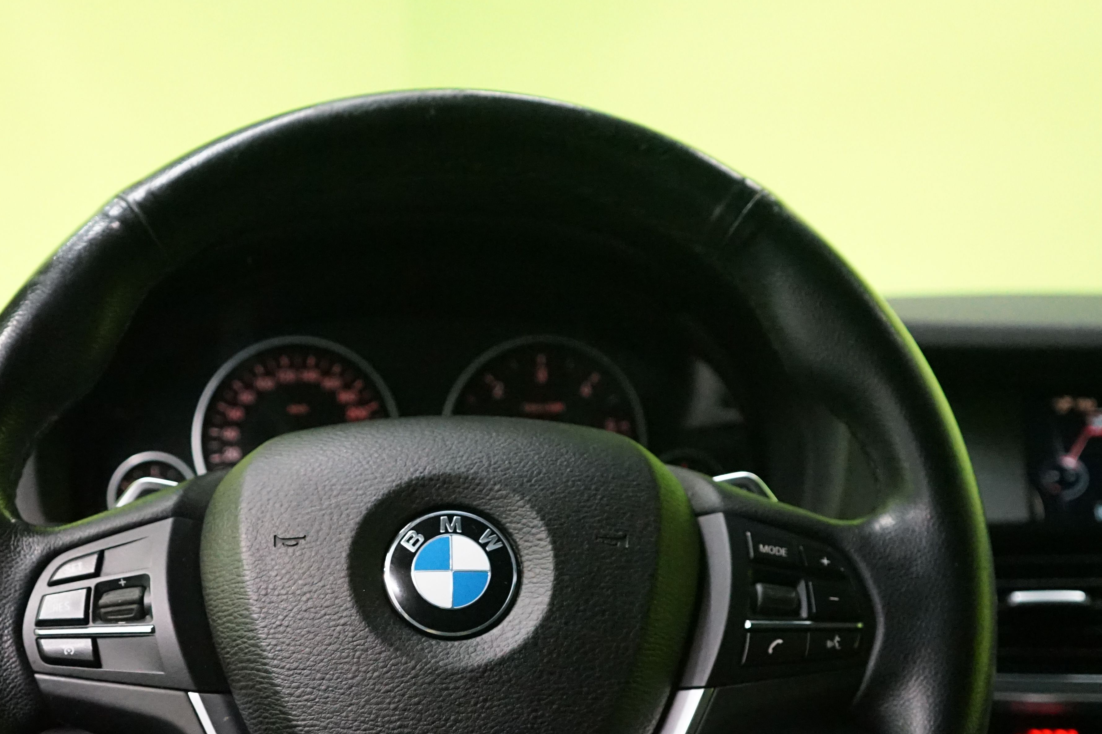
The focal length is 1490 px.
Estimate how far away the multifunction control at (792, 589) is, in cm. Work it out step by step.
Endpoints: (737, 517), (737, 682)
Real size: about 5.7 cm
Apparent size = 682 - 517 = 165 px
Depth = focal length * real size / apparent size = 1490 * 5.7 / 165 = 51.5 cm
